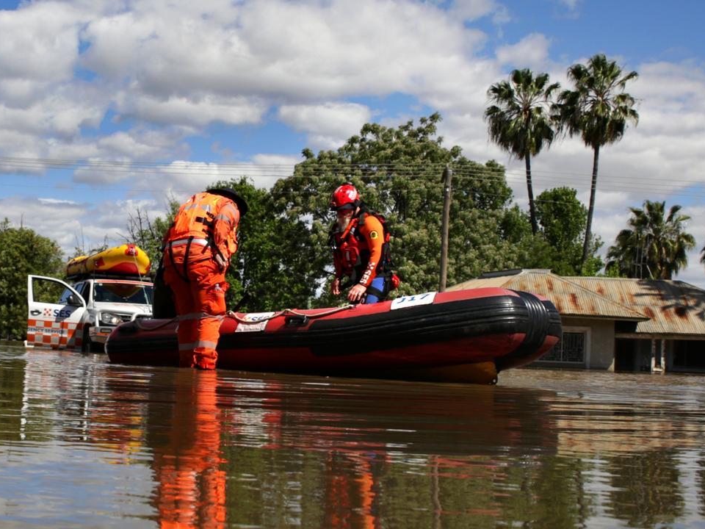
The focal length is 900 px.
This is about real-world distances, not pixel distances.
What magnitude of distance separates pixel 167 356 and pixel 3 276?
58969 mm

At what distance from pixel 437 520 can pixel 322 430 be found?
1274 mm

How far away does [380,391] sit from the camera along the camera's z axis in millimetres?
4970

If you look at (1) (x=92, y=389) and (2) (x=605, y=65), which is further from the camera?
(2) (x=605, y=65)

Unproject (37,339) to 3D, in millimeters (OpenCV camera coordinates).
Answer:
(-5560, 1314, 15701)

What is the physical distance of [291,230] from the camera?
3790cm

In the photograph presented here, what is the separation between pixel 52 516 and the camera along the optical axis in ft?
4.58

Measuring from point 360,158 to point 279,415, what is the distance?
37.5m

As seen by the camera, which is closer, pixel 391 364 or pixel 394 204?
pixel 391 364

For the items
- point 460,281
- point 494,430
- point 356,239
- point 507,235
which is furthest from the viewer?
point 507,235

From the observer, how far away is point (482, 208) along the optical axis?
134ft

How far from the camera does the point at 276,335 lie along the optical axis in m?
7.52

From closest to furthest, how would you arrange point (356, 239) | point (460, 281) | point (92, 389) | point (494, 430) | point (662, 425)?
point (494, 430), point (662, 425), point (92, 389), point (356, 239), point (460, 281)

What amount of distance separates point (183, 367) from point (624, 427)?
16.5 ft

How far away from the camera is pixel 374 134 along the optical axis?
40905mm

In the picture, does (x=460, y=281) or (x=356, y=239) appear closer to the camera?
(x=356, y=239)

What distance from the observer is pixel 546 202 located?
66742mm

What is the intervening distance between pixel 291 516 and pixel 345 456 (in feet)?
2.30

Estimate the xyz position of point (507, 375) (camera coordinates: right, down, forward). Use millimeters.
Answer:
(1906, 1358, 11146)

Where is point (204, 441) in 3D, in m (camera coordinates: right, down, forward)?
(-0.39, 0.46, 2.33)

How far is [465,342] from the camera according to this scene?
674 cm

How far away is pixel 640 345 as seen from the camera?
3894cm

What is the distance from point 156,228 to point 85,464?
48.2 m
